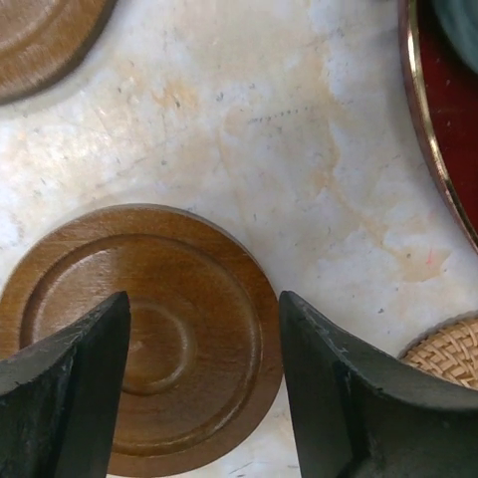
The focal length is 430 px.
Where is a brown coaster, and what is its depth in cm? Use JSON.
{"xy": [145, 251], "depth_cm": 15.6}
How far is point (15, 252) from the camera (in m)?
0.163
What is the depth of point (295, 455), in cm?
18.5
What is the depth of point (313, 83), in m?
0.153
